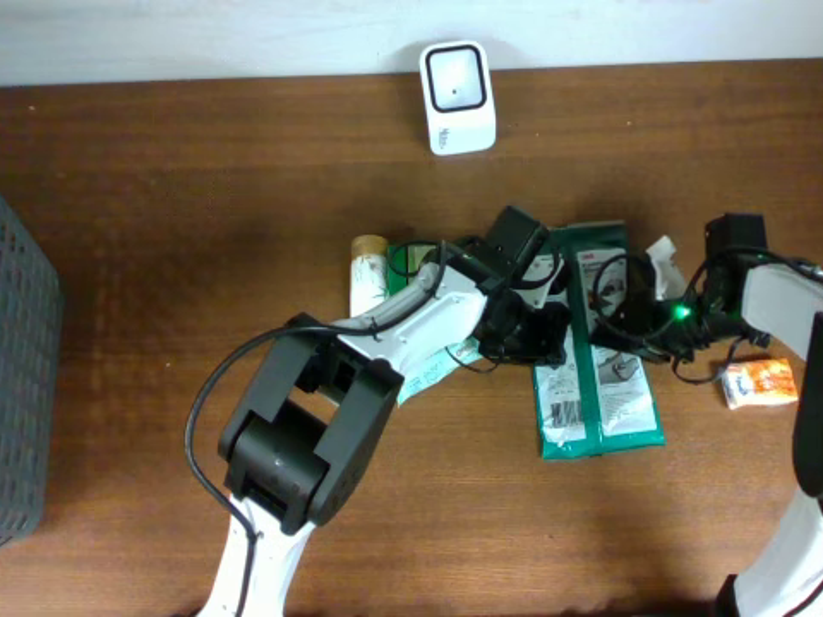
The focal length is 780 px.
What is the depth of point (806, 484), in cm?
53.5
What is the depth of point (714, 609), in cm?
70.8
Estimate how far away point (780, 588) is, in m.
0.620
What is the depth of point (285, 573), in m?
0.618
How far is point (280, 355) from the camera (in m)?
0.532
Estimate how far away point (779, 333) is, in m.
0.655
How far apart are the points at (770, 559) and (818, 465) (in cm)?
15.9
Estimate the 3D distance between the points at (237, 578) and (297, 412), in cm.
15.7
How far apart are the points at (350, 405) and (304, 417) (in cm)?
4.7
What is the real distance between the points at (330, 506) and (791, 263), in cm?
48.0
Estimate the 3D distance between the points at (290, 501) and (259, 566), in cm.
9.0
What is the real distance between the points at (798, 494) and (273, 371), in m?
0.398
